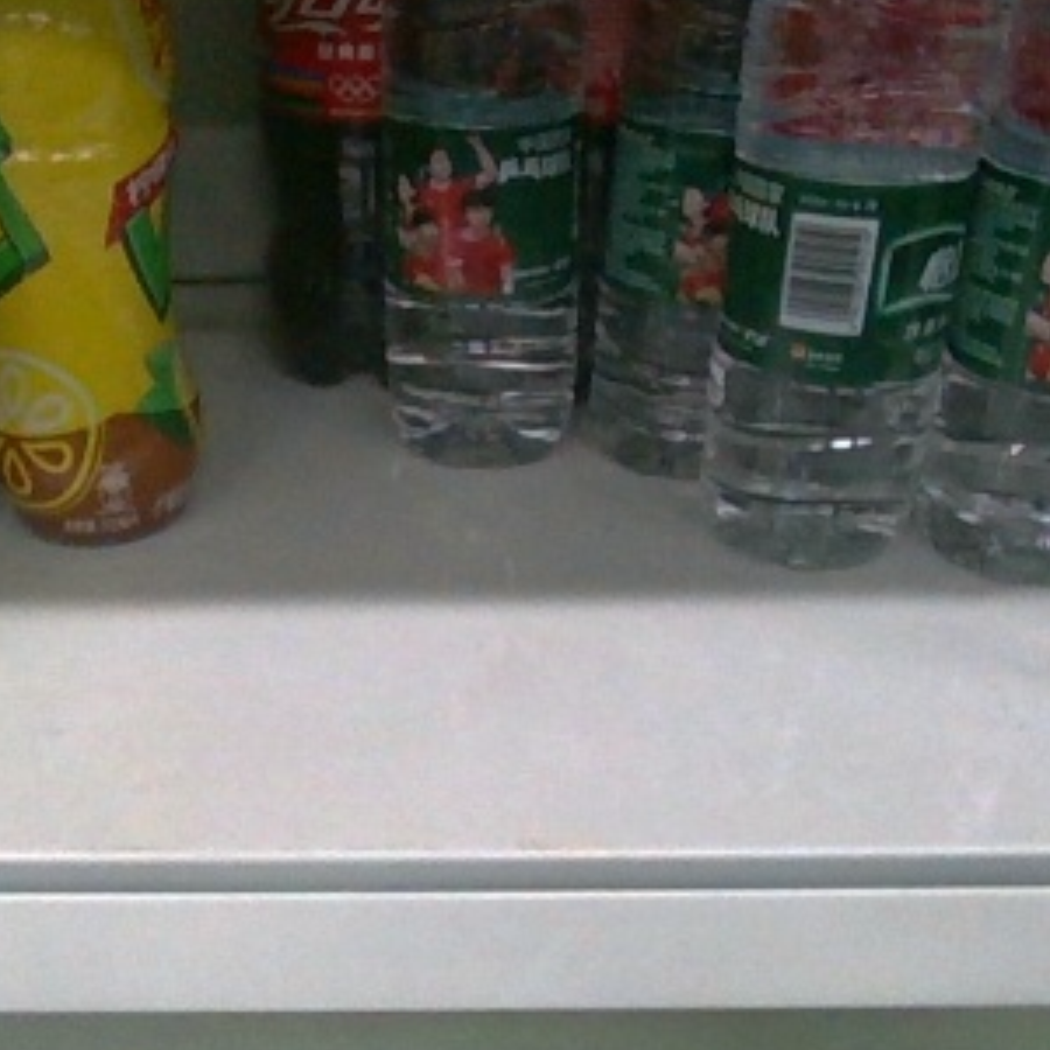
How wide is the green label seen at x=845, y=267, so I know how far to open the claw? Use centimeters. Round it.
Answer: ~6 centimeters
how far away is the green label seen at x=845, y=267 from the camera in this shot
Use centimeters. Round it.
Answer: ~37 centimeters
